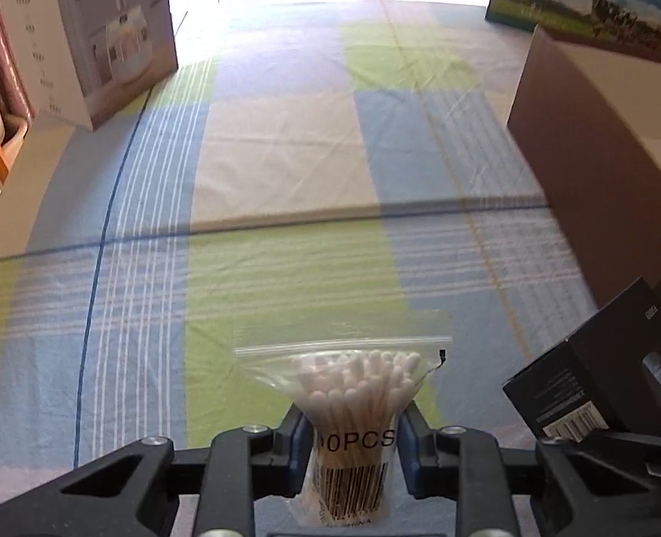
Which is the far one, the tabletop at (266, 288) or the spot at (291, 159)?

The spot at (291, 159)

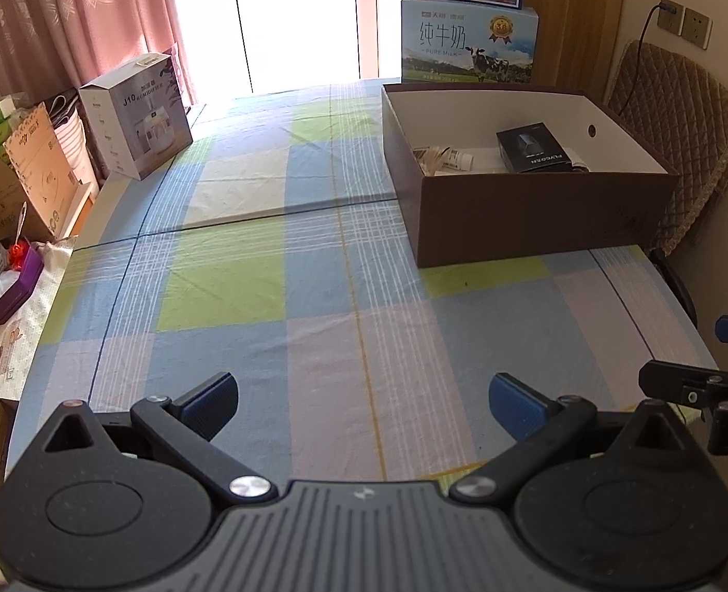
Which is the far one, the checked tablecloth at (268, 284) or the small white bottle at (457, 158)?

The small white bottle

